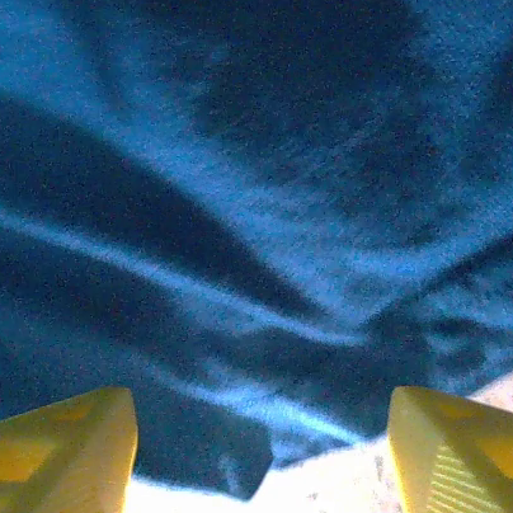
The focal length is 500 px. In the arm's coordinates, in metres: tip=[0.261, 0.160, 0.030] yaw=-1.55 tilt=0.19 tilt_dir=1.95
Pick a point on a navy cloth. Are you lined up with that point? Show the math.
Navy cloth: at (273, 174)
Where the gripper would land: (278, 330)
Error right in the image ≈ -0.001 m
Error up in the image ≈ 0.038 m
Image right, in the arm's axes = (cos(yaw), sin(yaw)) = (cos(-1.55), sin(-1.55)) = (0.021, -1.000)
Image up, in the arm's axes = (-sin(yaw), cos(yaw)) = (1.000, 0.021)
Move = error right * image right + error up * image up = -0.001 * (0.021, -1.000) + 0.038 * (1.000, 0.021) = (0.038, 0.002) m
Goal = tip + move = (0.261, 0.160) + (0.038, 0.002) = (0.299, 0.162) m
Length of the move = sqrt(0.038^2 + 0.002^2) = 0.038 m
Lined up (within 0.02 m)? 0.038 >= 0.02, so no
